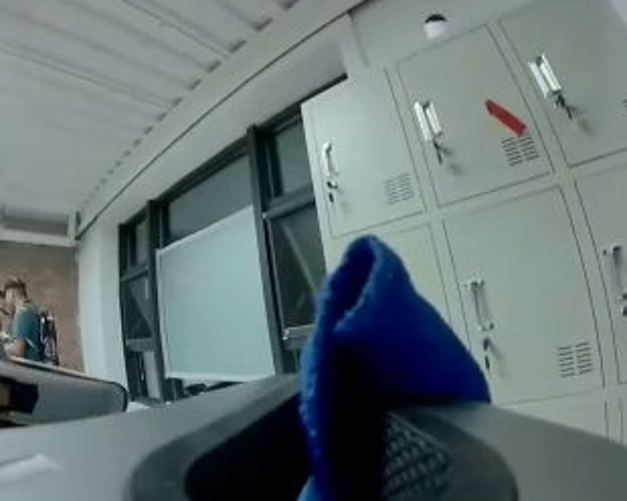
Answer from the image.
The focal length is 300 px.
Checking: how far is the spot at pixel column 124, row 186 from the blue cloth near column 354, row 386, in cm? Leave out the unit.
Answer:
309.7
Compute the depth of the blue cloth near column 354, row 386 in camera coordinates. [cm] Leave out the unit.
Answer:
9.0
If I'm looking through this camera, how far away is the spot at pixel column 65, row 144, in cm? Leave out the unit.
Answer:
207.9
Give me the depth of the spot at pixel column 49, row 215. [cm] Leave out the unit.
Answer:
309.3
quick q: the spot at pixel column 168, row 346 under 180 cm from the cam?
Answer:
No.
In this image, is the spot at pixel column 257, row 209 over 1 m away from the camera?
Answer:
Yes.
